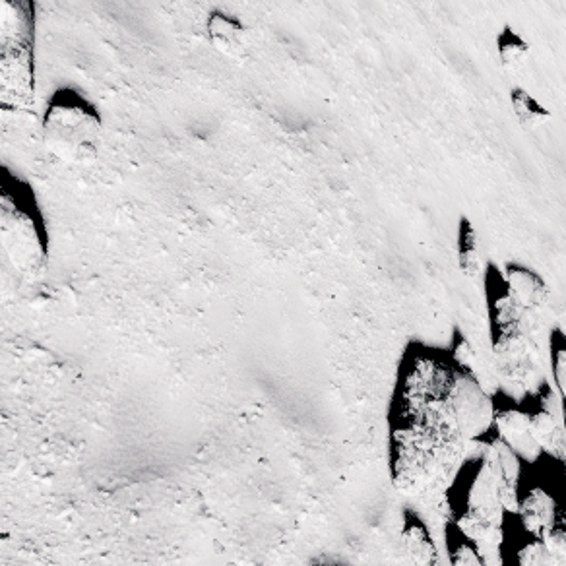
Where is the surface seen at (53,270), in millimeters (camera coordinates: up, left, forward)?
(100, 1757, 4554)

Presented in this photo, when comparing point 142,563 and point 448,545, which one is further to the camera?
point 448,545

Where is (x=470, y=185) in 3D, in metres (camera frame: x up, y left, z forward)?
(1.48, -2.72, 9.48)

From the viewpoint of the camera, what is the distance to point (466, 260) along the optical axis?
8691 millimetres

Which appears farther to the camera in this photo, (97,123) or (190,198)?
(190,198)

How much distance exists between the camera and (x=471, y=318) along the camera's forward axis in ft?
28.2

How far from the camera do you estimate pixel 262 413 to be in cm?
564

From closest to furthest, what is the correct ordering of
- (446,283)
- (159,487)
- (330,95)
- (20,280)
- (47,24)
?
1. (20,280)
2. (159,487)
3. (47,24)
4. (330,95)
5. (446,283)

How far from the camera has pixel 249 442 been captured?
5449 mm

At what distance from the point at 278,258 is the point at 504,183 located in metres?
5.48

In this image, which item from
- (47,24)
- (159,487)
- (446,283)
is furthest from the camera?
(446,283)

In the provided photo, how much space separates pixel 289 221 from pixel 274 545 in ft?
10.2

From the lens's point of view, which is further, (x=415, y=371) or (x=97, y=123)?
(x=415, y=371)

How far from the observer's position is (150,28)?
5872mm

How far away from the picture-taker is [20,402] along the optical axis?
4147 millimetres

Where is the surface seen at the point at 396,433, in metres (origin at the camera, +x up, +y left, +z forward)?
(-1.55, -1.14, 6.72)

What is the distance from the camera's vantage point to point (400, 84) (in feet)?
29.1

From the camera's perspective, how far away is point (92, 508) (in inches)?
170

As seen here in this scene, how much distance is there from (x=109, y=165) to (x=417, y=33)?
632cm

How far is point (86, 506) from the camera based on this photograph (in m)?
4.30

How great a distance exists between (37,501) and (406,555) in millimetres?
3968

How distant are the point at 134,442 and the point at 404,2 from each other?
7926 millimetres

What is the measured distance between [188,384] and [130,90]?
2716mm
